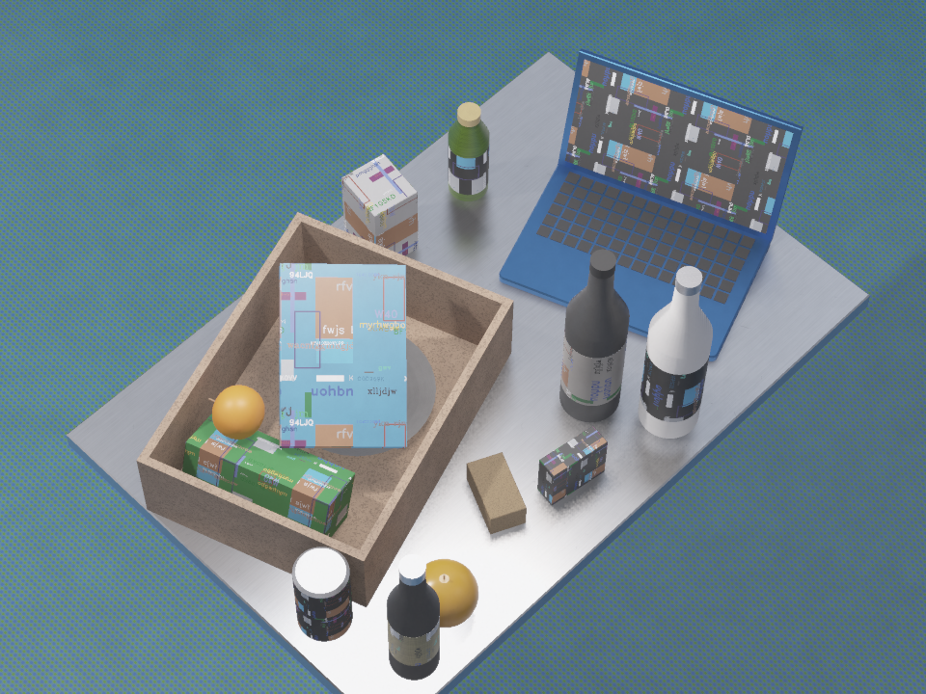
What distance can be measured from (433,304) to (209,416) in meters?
0.32

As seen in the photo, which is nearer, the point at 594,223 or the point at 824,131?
the point at 594,223

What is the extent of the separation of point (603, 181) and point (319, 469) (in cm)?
59.9

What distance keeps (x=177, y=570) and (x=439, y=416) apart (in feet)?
3.54

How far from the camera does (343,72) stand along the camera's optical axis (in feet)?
14.26

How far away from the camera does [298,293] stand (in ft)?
9.46

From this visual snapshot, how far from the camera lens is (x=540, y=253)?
10.194ft

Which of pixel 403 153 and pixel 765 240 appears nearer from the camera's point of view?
pixel 765 240

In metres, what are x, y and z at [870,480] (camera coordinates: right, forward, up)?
(0.662, 3.897, -0.217)

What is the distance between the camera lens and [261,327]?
9.898ft

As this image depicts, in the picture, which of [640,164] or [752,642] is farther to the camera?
[752,642]

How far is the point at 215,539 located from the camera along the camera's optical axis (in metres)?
2.89

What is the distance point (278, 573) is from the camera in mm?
2869

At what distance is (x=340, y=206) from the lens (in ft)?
13.73

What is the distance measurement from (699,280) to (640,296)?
1.109 feet

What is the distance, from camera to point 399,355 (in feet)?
9.48

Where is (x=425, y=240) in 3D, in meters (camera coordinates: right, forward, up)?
(-0.048, 3.132, 0.139)
